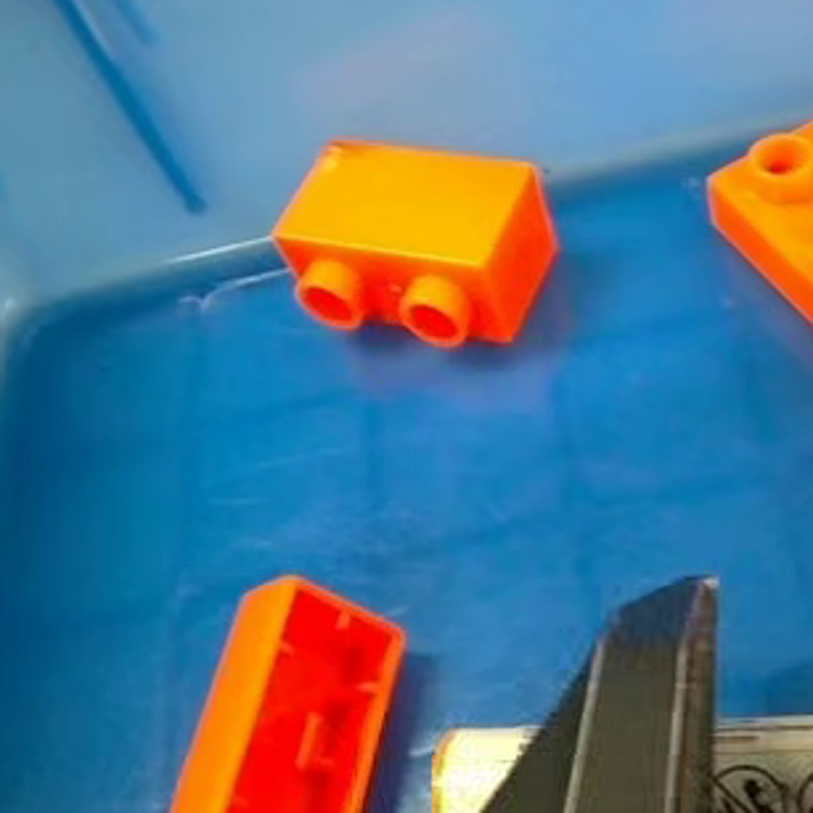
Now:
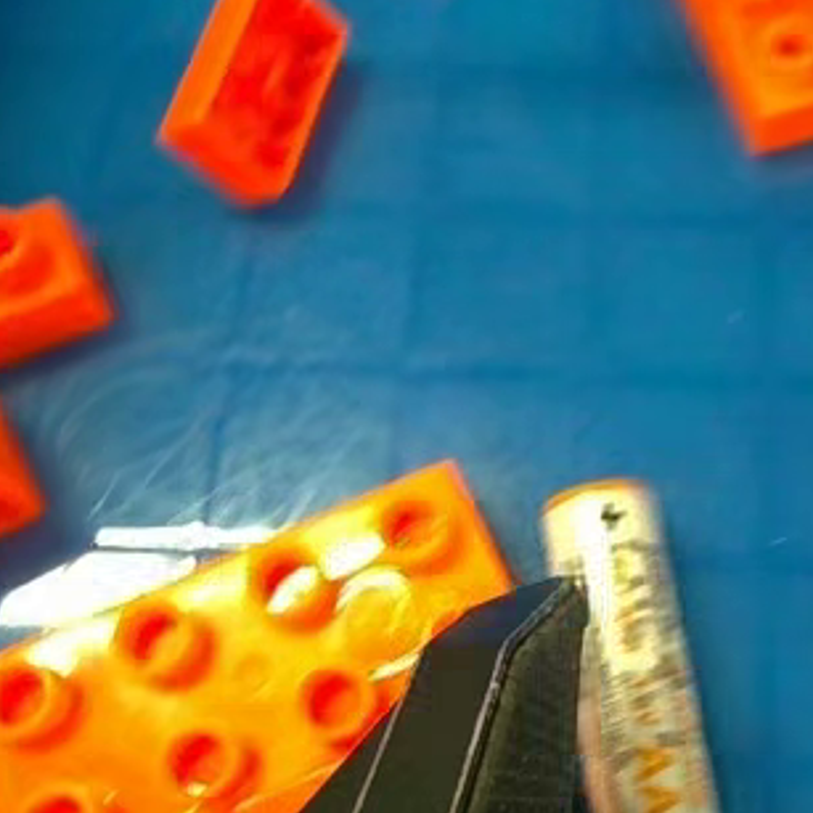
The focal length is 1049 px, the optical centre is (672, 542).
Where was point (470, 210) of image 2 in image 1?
hidden
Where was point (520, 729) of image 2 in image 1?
on the gripper
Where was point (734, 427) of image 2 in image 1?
out of view
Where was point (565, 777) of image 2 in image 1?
on the gripper
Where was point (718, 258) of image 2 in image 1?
out of view
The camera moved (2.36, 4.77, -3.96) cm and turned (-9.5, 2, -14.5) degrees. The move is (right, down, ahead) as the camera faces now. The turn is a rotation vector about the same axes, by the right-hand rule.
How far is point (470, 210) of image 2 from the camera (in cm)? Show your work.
Same point in image 1: hidden, so can't triangulate
Depth ≈ 15.8 cm
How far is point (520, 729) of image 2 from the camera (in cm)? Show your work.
Same point in image 1: it moves with the camera, so can't triangulate
Depth ≈ 7.7 cm
